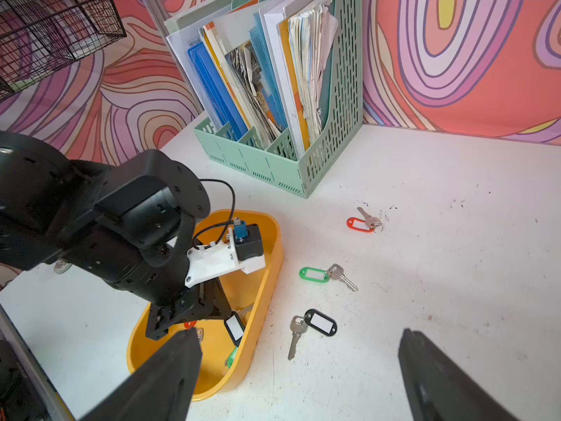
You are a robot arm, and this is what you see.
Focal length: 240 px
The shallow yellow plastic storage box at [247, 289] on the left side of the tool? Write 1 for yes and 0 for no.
1

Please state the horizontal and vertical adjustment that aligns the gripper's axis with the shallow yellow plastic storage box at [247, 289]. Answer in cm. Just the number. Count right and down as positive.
(-9.4, 19.4)

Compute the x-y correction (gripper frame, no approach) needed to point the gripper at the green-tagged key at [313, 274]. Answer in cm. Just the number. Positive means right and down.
(1.3, 16.9)

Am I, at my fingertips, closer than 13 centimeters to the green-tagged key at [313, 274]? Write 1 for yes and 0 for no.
0

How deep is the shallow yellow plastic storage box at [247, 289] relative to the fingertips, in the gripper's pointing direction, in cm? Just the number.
23.1

